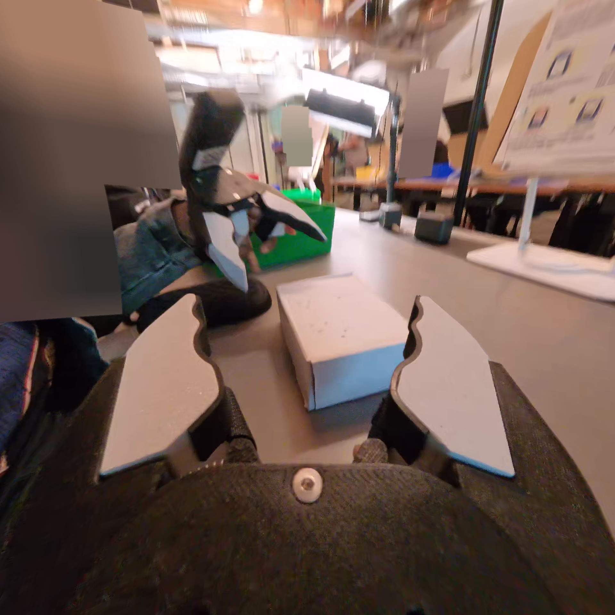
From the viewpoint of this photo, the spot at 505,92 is 45.5cm away.
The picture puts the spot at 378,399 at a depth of 22.7cm.
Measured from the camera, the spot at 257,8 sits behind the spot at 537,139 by 328.0cm.
